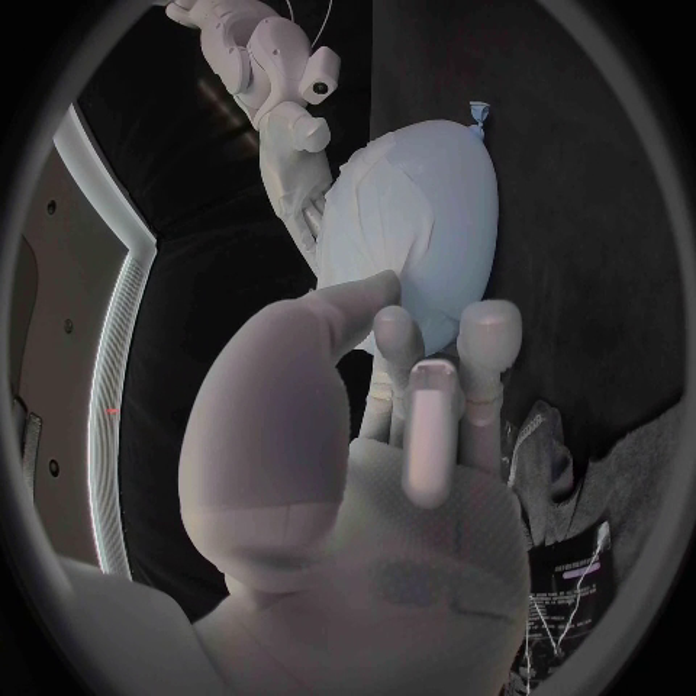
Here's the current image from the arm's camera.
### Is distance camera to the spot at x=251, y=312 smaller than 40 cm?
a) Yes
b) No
b

